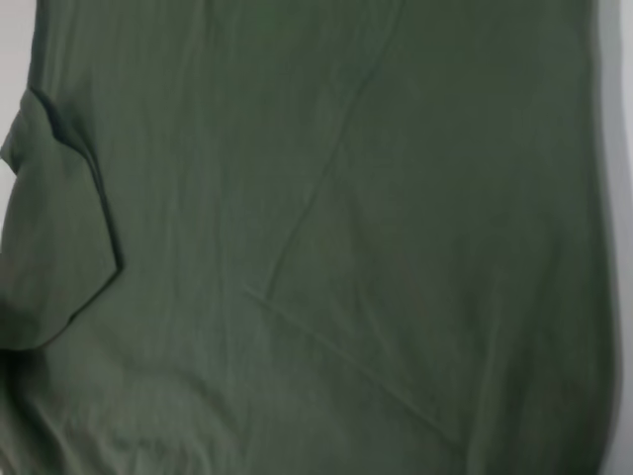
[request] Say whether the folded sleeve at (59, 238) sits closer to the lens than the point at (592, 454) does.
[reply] no
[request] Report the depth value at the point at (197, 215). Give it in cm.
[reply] about 34.5 cm
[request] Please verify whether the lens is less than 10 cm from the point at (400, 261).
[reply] no
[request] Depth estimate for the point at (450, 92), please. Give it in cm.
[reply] about 24.1 cm
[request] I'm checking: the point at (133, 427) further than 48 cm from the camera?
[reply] no
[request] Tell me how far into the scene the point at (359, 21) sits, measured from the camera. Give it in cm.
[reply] about 28.1 cm
